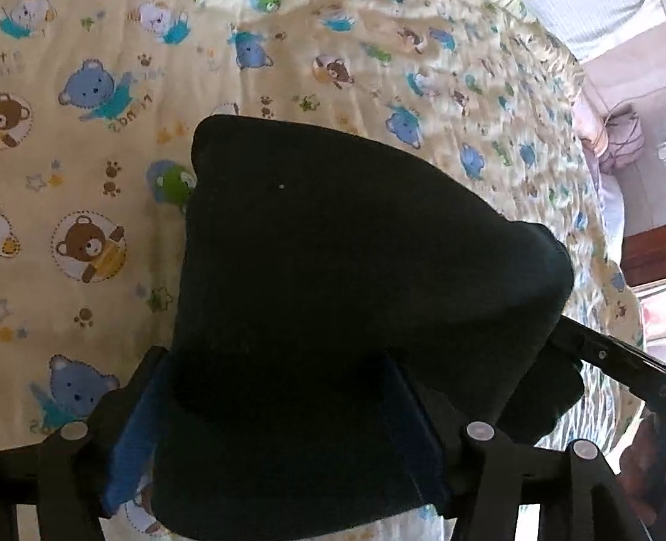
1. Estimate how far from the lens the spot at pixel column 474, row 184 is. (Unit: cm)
28.4 cm
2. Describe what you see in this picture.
A dark folded piece of fabric lies on a cream sheet printed with cartoon bears, with black gripper parts reaching in from the bottom and right.
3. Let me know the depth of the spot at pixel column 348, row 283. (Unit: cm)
12.1 cm
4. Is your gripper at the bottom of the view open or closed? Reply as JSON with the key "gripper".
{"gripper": "open"}
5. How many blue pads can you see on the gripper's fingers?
Two blue pads
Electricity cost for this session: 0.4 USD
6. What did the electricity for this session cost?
The electricity for this session cost 0.4 USD.
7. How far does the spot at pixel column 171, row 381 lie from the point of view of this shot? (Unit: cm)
10.2 cm
